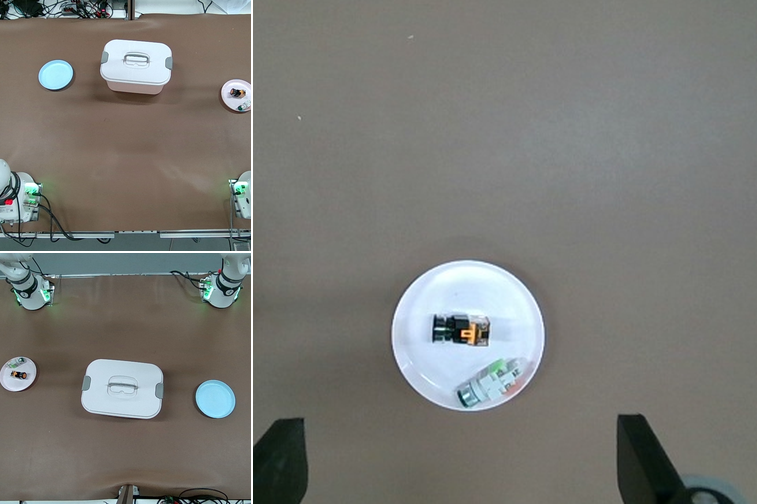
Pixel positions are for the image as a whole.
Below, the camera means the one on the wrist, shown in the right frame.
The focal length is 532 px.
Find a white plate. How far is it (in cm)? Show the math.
Location: (426, 361)
Edge pixels: (413, 281), (522, 390)
Apparent size = √((522 - 413)² + (390 - 281)²) = 154 px
Actual size ≈ 18.4 cm
Distance = focal length × actual size / apparent size = 532 × 18.4 / 154 = 63.6 cm
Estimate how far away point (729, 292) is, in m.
0.647
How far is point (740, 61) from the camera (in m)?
0.630
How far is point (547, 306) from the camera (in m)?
0.654
